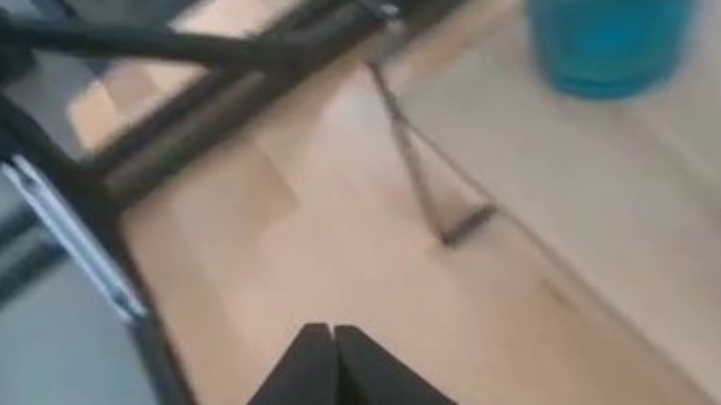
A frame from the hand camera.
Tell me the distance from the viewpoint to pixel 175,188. I'd say 55 cm.
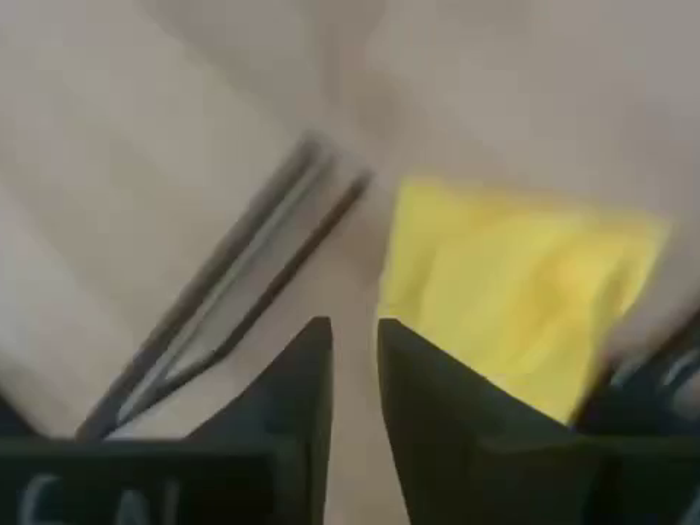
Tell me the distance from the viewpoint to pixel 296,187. I'd say 35 cm.
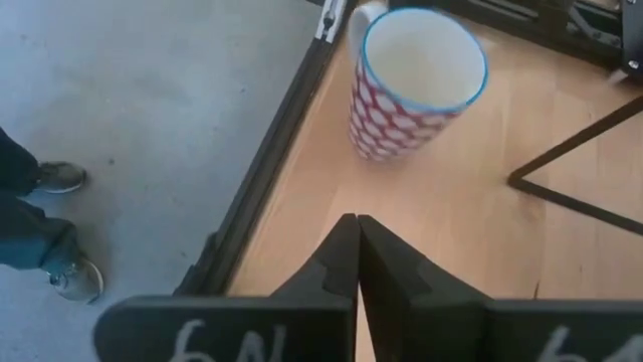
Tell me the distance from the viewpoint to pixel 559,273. I'd say 28 cm.
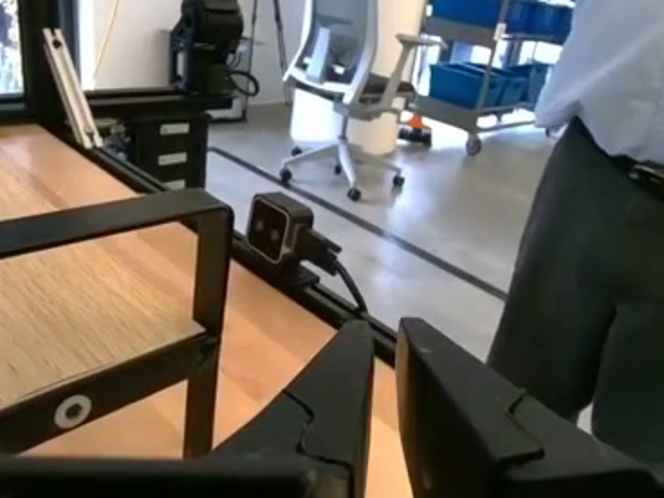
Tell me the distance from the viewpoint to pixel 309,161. I'd say 331 cm.
